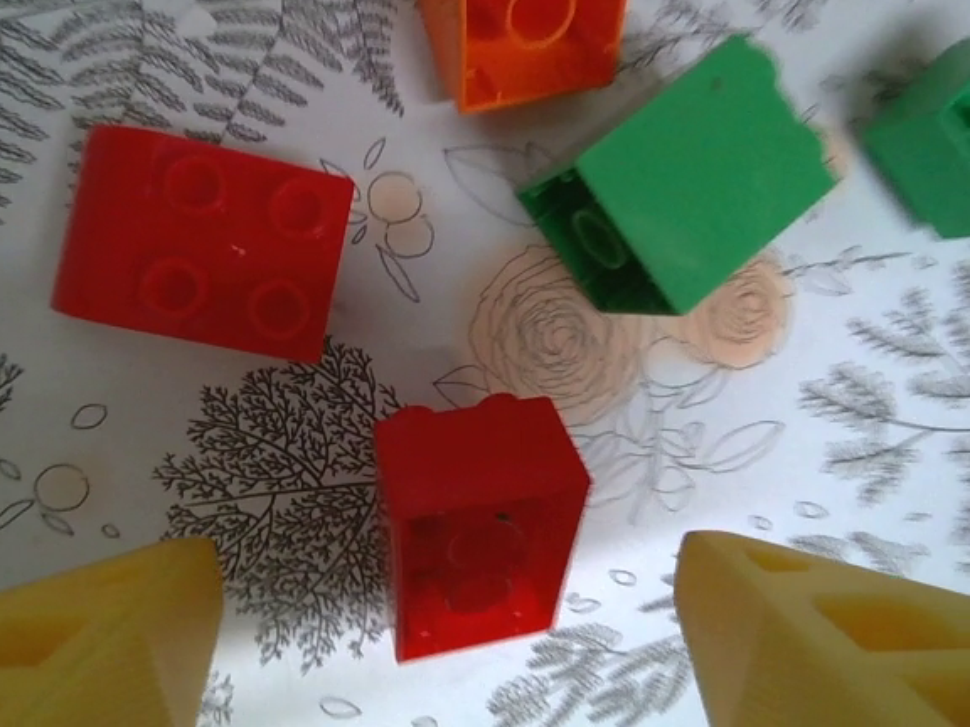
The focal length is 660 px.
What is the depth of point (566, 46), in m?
0.120
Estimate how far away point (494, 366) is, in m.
0.133
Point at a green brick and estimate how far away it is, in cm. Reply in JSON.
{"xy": [684, 179], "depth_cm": 10.7}
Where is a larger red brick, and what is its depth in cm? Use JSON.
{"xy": [204, 244], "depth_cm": 10.3}
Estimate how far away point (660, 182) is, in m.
0.106
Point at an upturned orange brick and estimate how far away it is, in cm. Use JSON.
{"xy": [532, 5], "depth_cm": 11.4}
